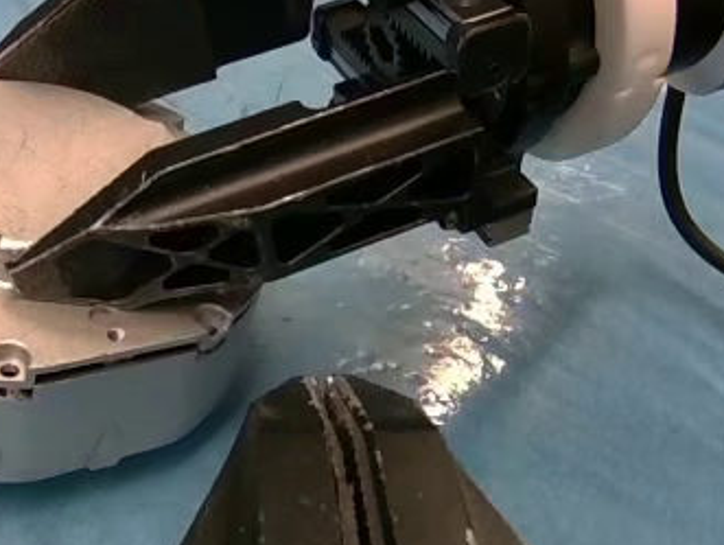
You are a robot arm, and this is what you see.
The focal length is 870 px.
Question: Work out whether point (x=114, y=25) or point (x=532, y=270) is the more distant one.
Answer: point (x=532, y=270)

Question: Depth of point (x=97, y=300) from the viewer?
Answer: 0.134 m

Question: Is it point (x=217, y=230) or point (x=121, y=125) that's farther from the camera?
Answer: point (x=121, y=125)

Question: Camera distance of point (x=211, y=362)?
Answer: 0.146 m

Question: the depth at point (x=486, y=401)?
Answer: 0.206 m

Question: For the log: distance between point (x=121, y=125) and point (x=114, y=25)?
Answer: 0.021 m

